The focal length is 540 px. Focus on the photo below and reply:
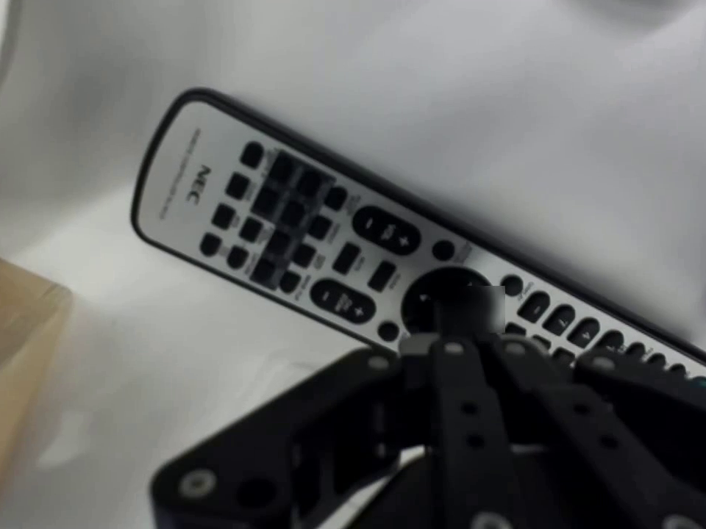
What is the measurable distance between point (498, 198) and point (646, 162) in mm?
46

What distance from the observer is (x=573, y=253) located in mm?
181

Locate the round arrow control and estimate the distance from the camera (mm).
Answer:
(421, 295), 173 mm

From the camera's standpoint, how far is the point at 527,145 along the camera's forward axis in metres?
0.165

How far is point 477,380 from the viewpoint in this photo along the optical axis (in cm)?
11.0

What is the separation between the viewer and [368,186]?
0.528 ft

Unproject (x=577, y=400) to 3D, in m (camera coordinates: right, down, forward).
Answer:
(0.042, 0.025, 0.100)

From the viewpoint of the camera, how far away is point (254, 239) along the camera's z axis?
167 millimetres

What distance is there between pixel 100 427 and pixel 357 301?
0.122m

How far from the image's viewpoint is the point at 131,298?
18.9 centimetres

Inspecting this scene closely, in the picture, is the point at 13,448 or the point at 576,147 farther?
the point at 13,448

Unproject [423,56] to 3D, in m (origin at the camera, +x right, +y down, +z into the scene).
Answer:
(0.020, -0.059, 0.154)

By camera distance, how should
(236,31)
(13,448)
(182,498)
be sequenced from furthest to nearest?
1. (13,448)
2. (236,31)
3. (182,498)

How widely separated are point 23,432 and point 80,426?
0.078 feet

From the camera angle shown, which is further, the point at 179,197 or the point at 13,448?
the point at 13,448

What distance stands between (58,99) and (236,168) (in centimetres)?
5.6

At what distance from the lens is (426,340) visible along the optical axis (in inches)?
5.82

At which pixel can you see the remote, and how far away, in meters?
(360, 246), 0.168 meters

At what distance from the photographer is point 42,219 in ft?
0.577
